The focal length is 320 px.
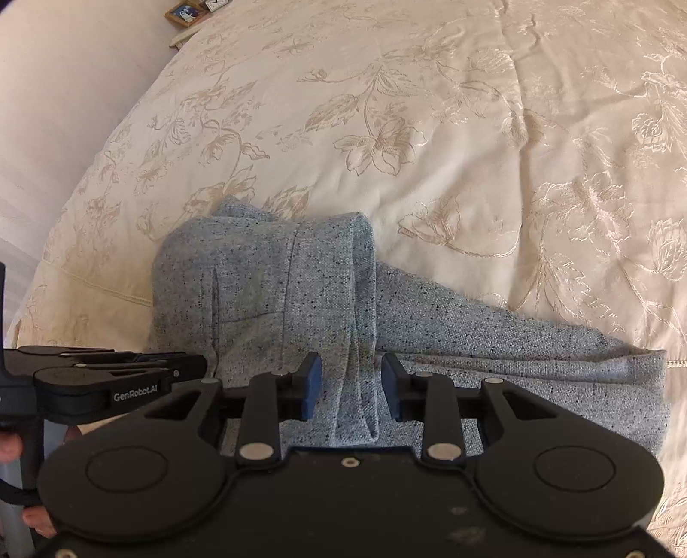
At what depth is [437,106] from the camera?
267 millimetres

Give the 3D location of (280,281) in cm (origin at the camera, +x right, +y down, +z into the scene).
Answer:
(-4.9, 0.0, 21.4)

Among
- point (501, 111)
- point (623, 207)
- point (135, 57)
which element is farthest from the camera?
point (135, 57)

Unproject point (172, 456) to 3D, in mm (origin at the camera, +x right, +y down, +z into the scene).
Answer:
(-35, 35, 49)

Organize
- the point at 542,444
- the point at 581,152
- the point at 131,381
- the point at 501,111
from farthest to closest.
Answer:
the point at 501,111 > the point at 581,152 > the point at 131,381 > the point at 542,444

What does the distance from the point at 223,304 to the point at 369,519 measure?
0.22 meters

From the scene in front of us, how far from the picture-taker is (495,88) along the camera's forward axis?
258mm

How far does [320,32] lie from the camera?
418 millimetres

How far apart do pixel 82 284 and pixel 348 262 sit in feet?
1.49

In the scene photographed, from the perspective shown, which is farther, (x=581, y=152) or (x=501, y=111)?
(x=501, y=111)

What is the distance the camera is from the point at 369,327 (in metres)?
0.19

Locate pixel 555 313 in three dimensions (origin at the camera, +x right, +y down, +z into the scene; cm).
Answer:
(13.3, 2.1, 18.0)

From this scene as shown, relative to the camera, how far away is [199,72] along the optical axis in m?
0.52

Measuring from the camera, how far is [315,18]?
463 mm

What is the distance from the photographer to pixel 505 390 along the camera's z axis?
8.1 centimetres

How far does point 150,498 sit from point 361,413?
12.9 cm

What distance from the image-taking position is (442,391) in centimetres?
8.4

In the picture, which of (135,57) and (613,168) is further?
(135,57)

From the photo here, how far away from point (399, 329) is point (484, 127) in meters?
0.20

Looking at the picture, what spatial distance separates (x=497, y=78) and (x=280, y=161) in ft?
0.80

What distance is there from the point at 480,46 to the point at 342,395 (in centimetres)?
40.2

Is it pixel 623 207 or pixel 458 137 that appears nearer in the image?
pixel 623 207

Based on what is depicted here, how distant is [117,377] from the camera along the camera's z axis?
5.08 inches
